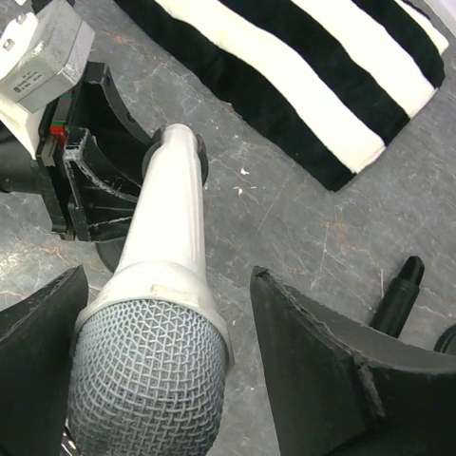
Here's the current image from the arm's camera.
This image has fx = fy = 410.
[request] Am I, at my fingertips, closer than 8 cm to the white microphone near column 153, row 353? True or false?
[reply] True
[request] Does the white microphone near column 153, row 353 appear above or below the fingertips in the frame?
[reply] Below
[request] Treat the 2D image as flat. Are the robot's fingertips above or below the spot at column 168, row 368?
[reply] Above
